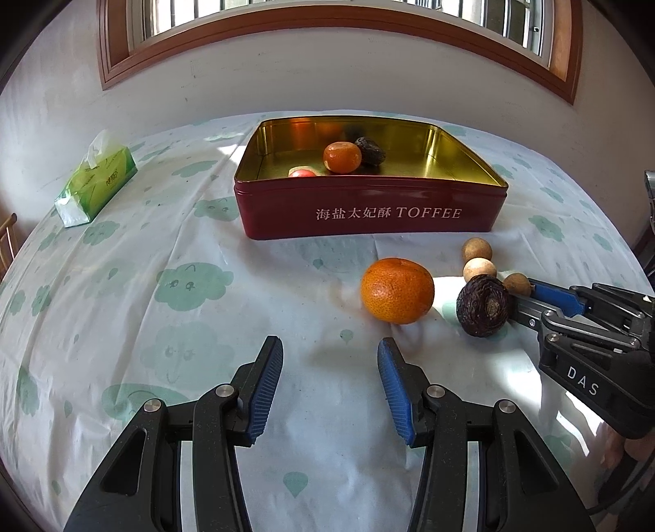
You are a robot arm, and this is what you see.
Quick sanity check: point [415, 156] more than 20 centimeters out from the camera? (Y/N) Y
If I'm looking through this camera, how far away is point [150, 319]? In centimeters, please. Maybe 14.2 centimeters.
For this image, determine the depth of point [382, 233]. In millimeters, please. Around 200 millimeters.
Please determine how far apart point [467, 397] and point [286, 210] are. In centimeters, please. approx 17.0 centimeters
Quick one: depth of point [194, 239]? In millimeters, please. Around 192 millimeters.
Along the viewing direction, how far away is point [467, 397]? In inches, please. Close to 4.5 inches.
